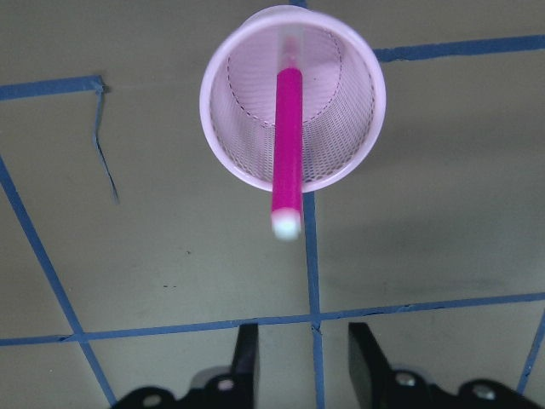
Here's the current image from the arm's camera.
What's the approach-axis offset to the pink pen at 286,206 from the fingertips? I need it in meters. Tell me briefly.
Roughly 0.027 m.
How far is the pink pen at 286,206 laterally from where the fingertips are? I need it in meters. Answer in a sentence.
I'd say 0.006 m left.
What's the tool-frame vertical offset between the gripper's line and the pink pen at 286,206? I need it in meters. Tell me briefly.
Should be 0.054 m up.
